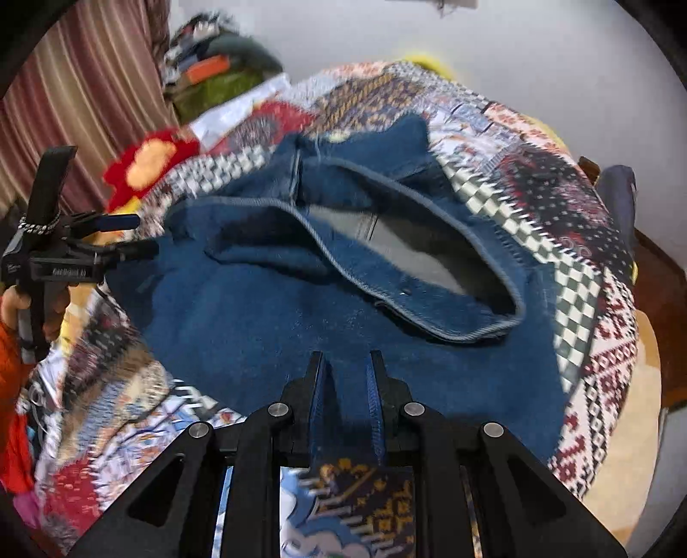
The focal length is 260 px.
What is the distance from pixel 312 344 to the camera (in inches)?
6.13

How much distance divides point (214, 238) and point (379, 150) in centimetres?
17.5

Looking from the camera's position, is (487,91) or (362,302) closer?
(362,302)

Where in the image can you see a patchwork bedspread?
(580,258)

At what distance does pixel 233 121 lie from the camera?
0.651 m

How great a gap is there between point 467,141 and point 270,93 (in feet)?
2.518

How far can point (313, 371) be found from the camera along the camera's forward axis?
0.332ft

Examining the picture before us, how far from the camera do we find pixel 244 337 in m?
0.165

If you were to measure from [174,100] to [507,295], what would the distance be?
1.939m

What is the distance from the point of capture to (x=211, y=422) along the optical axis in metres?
0.170

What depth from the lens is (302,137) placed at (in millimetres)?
284

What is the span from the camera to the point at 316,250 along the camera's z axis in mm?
184

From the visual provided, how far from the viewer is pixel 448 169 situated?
25.4 cm

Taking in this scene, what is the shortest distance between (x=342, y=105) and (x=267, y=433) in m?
0.545

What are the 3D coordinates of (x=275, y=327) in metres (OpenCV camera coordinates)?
(-0.046, 0.025, 0.166)

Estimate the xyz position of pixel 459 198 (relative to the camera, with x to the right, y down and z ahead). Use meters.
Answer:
(0.108, -0.087, 0.224)

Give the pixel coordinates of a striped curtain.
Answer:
(86, 99)

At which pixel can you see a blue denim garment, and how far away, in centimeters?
[241, 318], 17.3 centimeters

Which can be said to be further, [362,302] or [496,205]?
[496,205]

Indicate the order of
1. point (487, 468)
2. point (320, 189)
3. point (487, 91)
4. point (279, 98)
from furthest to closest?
point (487, 91) → point (279, 98) → point (320, 189) → point (487, 468)
